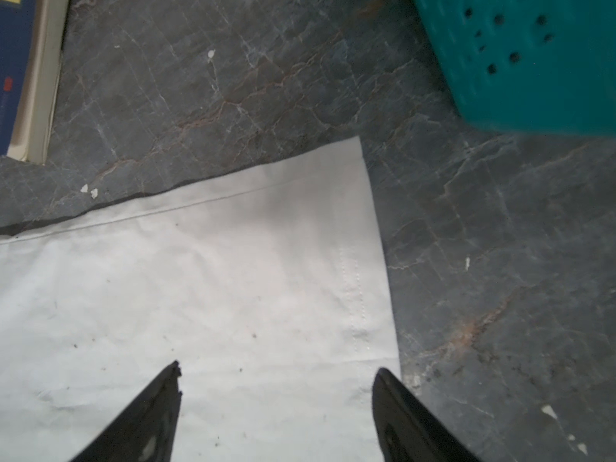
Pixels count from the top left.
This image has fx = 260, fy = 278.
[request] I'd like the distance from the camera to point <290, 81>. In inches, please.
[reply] That's 5.5 inches.
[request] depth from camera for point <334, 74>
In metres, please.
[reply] About 0.140 metres from the camera.
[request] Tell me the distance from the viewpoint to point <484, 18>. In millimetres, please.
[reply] 93 millimetres or so.
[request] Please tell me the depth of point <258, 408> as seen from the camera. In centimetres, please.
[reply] Looks like 15.8 centimetres.
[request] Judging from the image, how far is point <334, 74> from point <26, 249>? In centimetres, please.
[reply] They're about 22.2 centimetres apart.
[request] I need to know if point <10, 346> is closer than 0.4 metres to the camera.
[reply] Yes.
